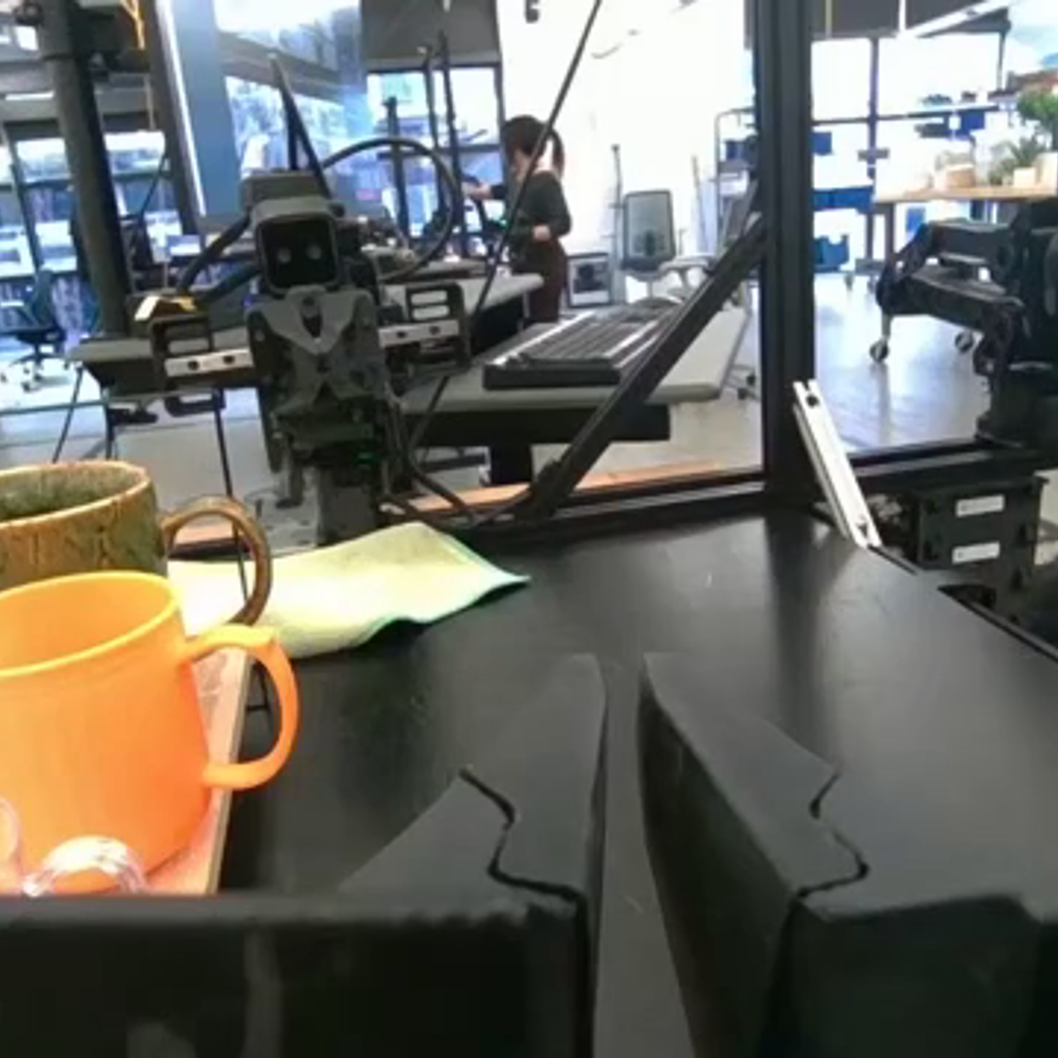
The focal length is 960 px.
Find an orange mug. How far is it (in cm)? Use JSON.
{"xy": [98, 739], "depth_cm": 28.9}
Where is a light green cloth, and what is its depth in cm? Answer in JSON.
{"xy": [398, 574], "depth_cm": 64.6}
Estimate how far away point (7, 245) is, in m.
4.489
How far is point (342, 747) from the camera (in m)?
0.470
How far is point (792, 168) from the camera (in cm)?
66.4
